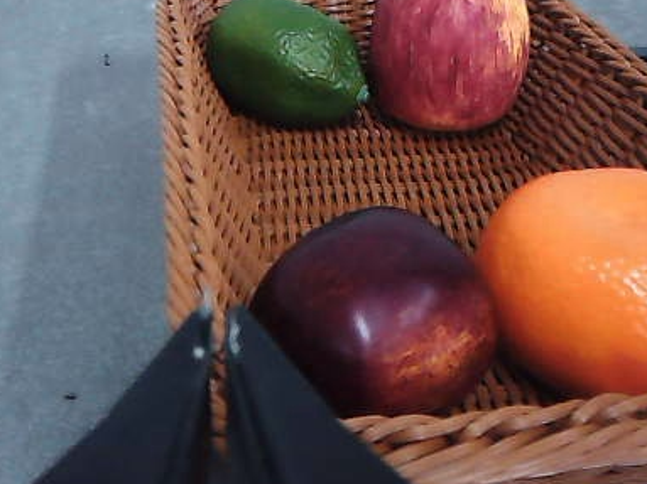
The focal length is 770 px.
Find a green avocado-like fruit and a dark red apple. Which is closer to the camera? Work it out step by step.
Green avocado-like fruit: at (284, 68), depth ≈ 34.6 cm
Dark red apple: at (375, 304), depth ≈ 19.7 cm
Depths: 19.7 < 34.6
Closer: dark red apple
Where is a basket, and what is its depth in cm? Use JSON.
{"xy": [247, 182], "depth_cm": 33.1}
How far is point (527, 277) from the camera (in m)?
0.218
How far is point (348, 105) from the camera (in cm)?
35.1
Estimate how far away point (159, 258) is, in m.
0.314
